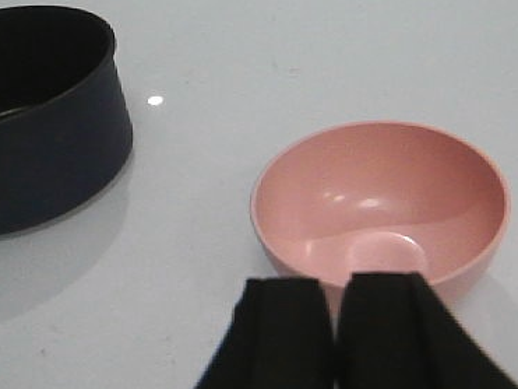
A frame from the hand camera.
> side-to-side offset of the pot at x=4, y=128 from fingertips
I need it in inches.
7.1 in left
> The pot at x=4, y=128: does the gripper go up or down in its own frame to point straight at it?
down
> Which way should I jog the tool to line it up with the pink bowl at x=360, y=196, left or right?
right
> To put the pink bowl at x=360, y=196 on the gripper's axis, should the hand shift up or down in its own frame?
down
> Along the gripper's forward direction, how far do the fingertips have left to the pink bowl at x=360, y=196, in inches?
10.9 in
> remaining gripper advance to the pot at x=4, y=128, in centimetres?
26.5 cm
